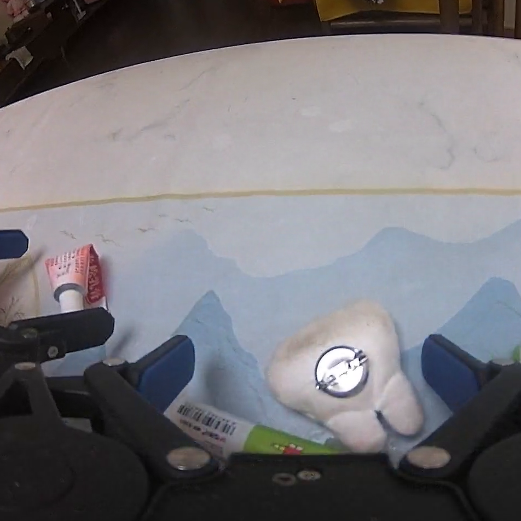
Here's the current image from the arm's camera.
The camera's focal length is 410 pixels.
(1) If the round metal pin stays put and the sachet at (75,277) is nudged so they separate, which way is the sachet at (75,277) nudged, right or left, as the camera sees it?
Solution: Left
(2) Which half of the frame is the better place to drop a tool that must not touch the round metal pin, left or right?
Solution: Left
